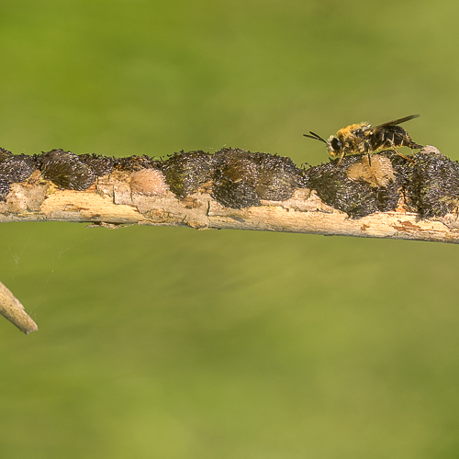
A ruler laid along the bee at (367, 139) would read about 0.012 m.
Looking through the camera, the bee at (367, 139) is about 0.096 m away.
